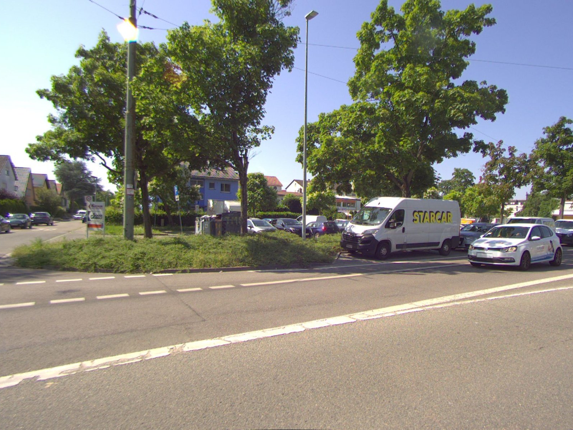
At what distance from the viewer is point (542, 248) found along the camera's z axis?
11781 mm

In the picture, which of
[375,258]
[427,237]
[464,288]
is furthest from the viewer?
[427,237]

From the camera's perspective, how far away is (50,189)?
236ft

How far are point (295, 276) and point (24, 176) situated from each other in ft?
266

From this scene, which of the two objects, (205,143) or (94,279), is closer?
(94,279)

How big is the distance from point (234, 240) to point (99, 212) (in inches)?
287

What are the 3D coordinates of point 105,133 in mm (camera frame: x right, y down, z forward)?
(-9908, -4267, 19437)

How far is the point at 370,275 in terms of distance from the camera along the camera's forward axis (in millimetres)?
9131

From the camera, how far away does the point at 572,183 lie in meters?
29.0

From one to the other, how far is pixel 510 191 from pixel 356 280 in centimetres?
2274

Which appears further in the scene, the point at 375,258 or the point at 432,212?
the point at 432,212

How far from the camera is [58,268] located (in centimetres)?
965

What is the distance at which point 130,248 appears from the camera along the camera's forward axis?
10.1m

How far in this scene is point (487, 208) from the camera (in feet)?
234

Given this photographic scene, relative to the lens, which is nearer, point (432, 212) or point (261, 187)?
point (432, 212)

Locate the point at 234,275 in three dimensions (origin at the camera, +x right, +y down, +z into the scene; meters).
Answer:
(-1.31, 1.47, 8.87)

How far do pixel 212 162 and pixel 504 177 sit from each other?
20.4 m

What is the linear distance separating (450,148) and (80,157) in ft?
68.9

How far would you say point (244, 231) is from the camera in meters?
13.9

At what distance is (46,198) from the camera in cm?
6930

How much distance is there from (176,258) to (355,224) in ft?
24.2

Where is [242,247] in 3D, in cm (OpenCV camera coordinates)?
(-149, 107, 1214)

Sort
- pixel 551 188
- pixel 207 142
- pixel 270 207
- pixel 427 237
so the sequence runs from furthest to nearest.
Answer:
1. pixel 270 207
2. pixel 551 188
3. pixel 427 237
4. pixel 207 142
